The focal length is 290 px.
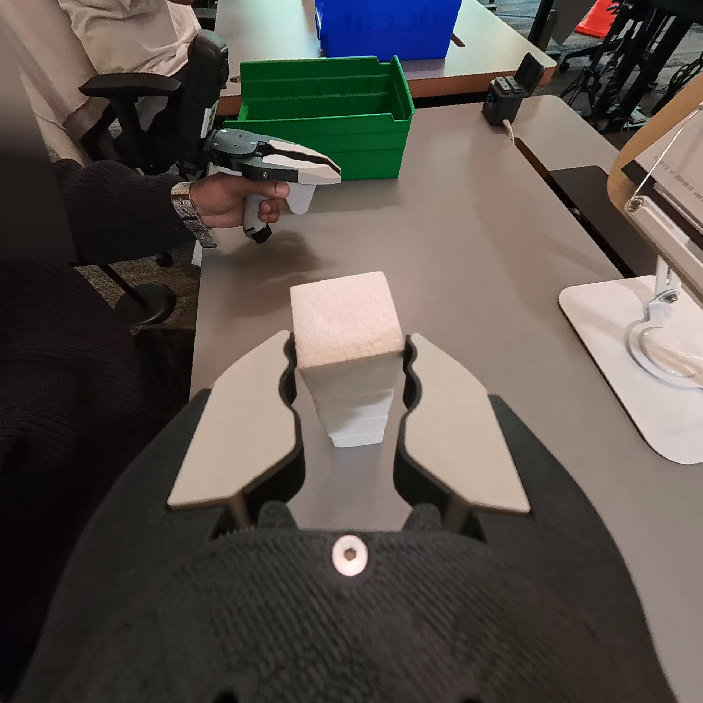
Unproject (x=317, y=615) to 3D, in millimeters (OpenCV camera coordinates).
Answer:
(-5, 39, 44)

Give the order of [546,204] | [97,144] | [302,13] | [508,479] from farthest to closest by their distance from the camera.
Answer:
[97,144]
[302,13]
[546,204]
[508,479]

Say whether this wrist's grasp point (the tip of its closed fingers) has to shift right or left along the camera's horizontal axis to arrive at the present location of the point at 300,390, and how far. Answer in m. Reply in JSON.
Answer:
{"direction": "left", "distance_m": 0.058}

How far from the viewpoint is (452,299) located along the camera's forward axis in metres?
0.393

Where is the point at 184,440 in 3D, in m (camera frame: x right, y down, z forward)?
(-0.043, 0.023, 0.075)

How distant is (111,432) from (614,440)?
517 millimetres

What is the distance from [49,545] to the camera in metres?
0.259

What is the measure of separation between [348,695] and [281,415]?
5.6 centimetres

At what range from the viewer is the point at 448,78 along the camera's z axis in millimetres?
624

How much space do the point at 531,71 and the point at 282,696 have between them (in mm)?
841

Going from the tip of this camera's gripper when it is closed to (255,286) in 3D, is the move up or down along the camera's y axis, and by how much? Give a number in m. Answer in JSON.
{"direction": "up", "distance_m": 0.082}

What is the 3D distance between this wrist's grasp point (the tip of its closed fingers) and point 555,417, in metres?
0.288

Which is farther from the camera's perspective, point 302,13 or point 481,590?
point 302,13

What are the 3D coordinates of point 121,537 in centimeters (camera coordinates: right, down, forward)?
(-4.3, 3.5, 5.6)

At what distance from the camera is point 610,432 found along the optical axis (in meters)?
0.307

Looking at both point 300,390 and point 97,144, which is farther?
point 97,144

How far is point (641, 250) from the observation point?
0.431 m

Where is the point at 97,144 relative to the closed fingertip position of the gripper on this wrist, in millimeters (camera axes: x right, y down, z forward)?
(-796, -642, 780)

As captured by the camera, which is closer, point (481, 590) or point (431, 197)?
point (481, 590)

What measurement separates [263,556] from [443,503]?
0.129 feet

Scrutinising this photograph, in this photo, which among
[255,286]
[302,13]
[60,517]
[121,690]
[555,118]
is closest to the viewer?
[121,690]

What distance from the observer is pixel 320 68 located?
533 millimetres

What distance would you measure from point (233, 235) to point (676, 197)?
1.652 feet

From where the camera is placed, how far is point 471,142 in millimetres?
575

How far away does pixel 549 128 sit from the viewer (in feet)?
1.953

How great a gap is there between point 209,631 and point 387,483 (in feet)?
0.872

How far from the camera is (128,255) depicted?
1.287ft
